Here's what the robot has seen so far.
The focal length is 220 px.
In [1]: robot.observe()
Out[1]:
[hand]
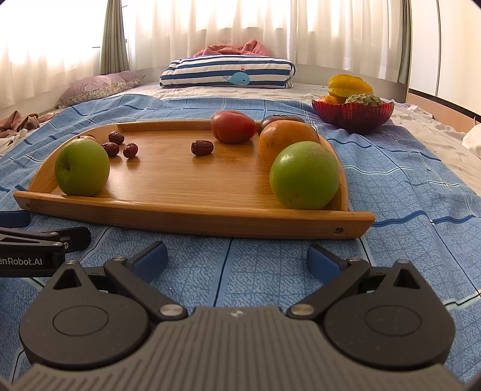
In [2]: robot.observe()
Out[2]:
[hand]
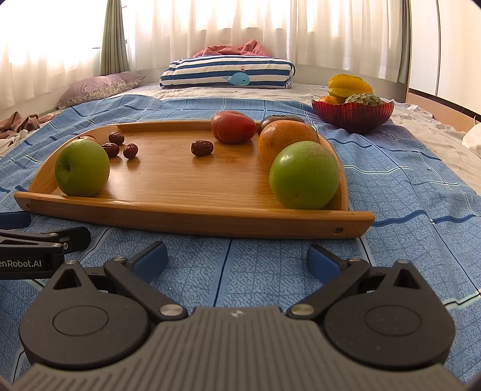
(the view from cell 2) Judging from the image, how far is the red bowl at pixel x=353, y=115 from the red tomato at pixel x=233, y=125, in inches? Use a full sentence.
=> The red tomato at pixel x=233, y=125 lies at a distance from the red bowl at pixel x=353, y=115 of about 11.4 in.
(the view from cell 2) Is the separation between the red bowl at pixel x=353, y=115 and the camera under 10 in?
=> no
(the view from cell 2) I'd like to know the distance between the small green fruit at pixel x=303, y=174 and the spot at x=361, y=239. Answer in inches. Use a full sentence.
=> The direct distance between the small green fruit at pixel x=303, y=174 and the spot at x=361, y=239 works out to 3.0 in.
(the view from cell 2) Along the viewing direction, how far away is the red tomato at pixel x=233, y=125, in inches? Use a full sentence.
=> From the lens, the red tomato at pixel x=233, y=125 is about 11.8 in away.
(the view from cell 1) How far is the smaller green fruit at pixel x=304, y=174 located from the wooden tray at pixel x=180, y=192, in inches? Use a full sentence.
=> The Euclidean distance from the smaller green fruit at pixel x=304, y=174 to the wooden tray at pixel x=180, y=192 measures 4.5 in.
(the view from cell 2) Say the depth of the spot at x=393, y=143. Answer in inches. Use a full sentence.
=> The distance between the lens and the spot at x=393, y=143 is 14.6 in.
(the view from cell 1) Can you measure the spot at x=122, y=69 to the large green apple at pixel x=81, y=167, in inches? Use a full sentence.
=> In the real scene, the spot at x=122, y=69 and the large green apple at pixel x=81, y=167 are separated by 68.4 in, point to point.
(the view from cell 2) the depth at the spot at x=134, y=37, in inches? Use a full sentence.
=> The spot at x=134, y=37 sits 52.8 in from the camera.
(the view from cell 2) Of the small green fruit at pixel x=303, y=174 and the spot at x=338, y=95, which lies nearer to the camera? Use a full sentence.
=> Of the small green fruit at pixel x=303, y=174 and the spot at x=338, y=95, the lower depth value goes to the small green fruit at pixel x=303, y=174.
